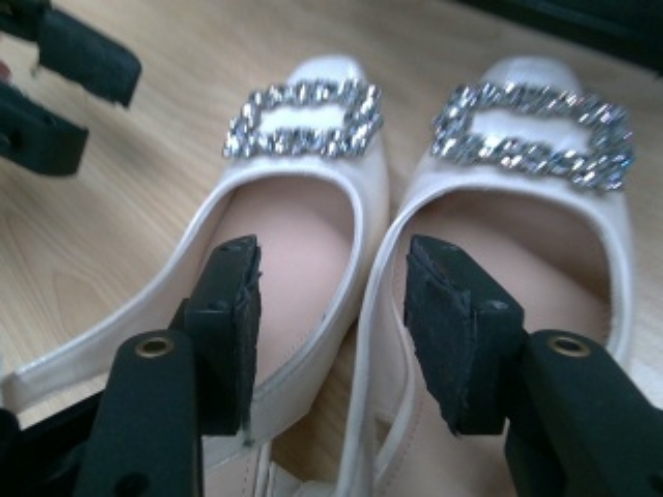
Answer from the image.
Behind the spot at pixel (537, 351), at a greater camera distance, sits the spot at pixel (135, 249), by 14 centimetres.
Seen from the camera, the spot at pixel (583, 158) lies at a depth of 14 centimetres.
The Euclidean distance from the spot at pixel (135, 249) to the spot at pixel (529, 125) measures 17 centimetres.
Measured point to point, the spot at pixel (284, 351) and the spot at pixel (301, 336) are 1 centimetre apart.
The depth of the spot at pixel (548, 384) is 6 centimetres.
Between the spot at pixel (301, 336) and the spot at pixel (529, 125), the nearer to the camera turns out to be the spot at pixel (529, 125).
